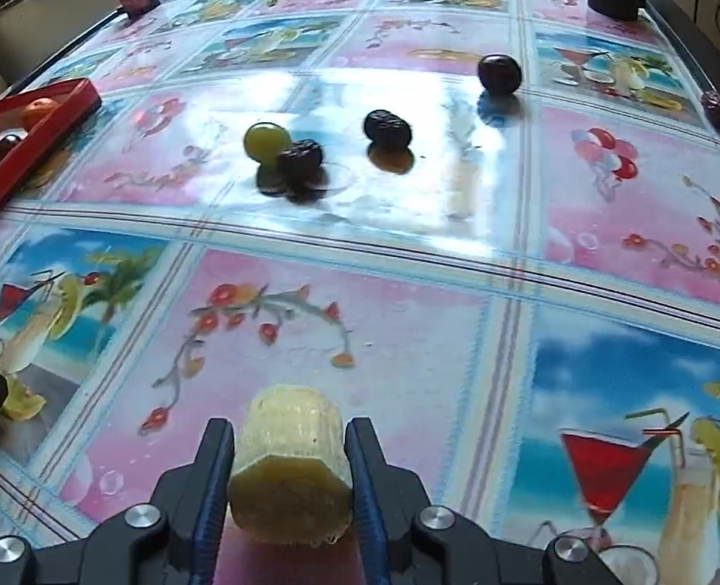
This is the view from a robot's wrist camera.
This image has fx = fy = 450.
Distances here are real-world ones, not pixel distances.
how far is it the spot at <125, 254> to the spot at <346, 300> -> 120 mm.
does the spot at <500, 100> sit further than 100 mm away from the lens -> Yes.
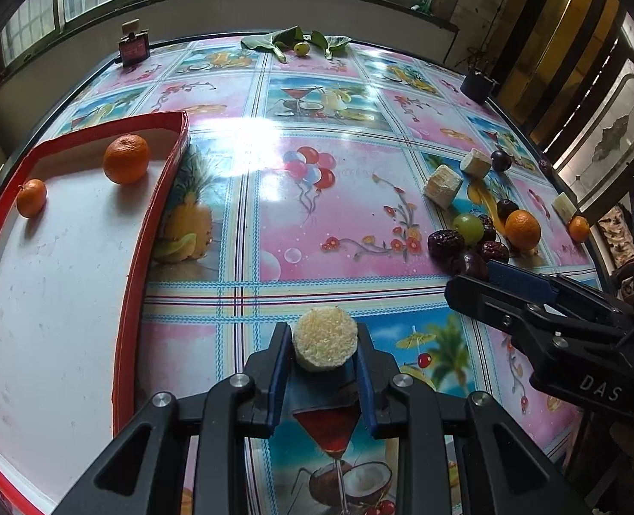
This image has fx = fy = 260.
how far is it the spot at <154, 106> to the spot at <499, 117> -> 571 mm.
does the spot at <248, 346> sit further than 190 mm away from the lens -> No.
